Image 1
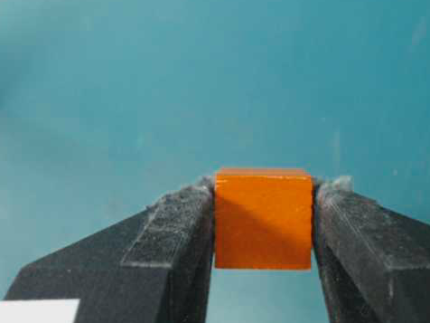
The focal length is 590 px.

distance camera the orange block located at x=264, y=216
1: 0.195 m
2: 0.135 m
2
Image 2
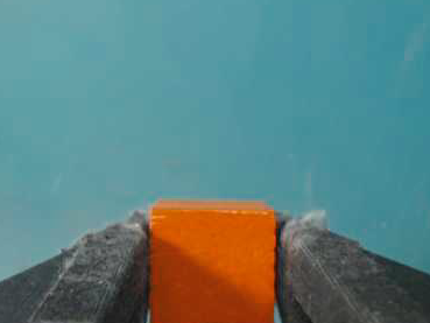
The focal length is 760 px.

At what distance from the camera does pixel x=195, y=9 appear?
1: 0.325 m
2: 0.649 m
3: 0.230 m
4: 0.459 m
1
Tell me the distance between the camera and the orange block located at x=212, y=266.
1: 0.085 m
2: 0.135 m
2
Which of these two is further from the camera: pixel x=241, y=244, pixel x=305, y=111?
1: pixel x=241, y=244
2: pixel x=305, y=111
2
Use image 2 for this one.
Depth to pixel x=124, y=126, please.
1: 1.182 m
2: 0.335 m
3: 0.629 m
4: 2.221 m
2
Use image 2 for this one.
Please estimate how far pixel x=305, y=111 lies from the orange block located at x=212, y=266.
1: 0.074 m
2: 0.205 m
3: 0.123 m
2
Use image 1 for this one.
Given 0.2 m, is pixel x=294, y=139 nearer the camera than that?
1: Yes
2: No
2
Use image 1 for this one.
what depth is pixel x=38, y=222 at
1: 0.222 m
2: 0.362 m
2
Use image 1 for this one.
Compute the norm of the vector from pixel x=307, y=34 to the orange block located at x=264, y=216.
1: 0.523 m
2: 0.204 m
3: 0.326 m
2
